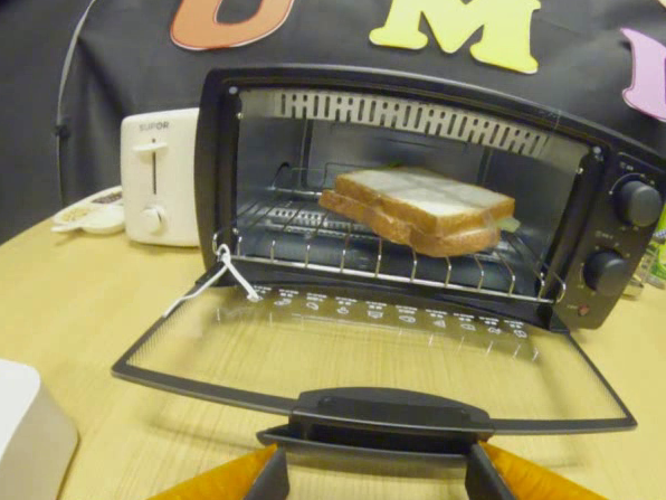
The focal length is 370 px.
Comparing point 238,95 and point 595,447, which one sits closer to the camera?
point 595,447

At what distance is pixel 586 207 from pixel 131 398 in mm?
323

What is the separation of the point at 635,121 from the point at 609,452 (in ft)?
2.71

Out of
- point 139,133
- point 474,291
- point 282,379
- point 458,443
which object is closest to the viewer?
point 458,443

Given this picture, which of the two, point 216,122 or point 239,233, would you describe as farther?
point 239,233

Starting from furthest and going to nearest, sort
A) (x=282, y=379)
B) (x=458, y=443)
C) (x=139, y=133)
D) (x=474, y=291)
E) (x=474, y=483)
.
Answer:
(x=139, y=133), (x=474, y=291), (x=282, y=379), (x=458, y=443), (x=474, y=483)

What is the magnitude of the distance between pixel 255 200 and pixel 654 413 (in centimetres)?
36.7

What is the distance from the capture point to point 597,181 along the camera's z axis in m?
0.20

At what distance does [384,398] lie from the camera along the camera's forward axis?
14.1 cm

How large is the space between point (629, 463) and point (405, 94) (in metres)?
0.29

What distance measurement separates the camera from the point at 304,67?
0.652 feet

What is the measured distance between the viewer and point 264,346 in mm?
240

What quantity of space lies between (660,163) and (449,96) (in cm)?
15.9

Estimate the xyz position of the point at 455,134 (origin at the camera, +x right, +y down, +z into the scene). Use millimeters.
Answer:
(76, -91, 223)

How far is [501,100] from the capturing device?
0.622ft

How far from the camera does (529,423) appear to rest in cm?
12.6

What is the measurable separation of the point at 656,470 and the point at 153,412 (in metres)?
0.30

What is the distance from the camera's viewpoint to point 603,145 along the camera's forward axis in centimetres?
18.5

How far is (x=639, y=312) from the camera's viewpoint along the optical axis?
323mm

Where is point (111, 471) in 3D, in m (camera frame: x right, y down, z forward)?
(-0.117, 0.113, 0.124)

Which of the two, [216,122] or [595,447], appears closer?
[595,447]

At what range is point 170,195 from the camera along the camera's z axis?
32.5 centimetres

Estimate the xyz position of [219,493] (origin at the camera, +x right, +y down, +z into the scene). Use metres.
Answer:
(-0.041, 0.086, 0.089)
